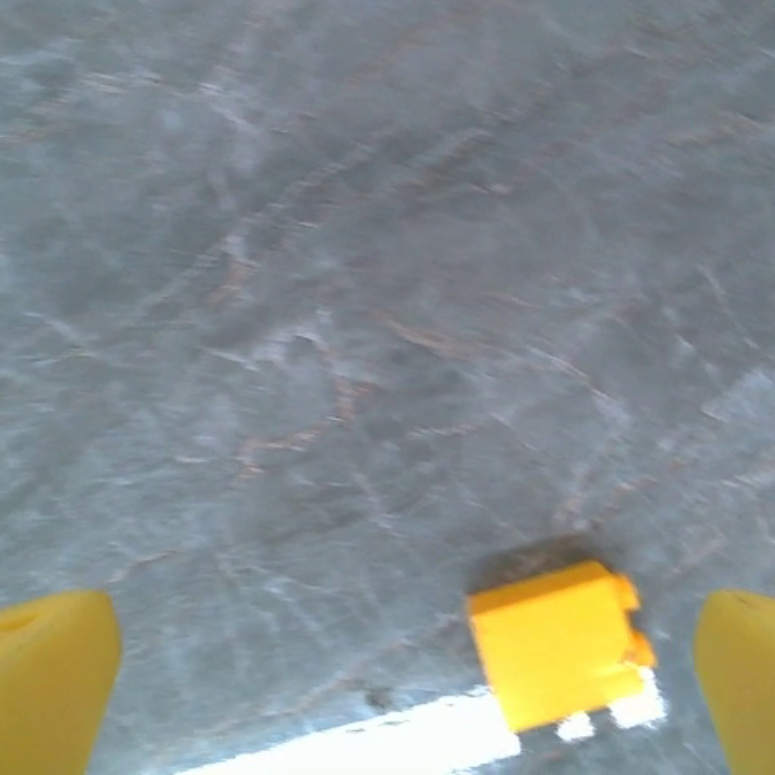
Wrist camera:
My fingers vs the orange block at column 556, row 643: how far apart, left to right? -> 0.038m right
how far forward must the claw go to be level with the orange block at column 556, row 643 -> 0.045m
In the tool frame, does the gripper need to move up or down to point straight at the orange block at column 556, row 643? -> down
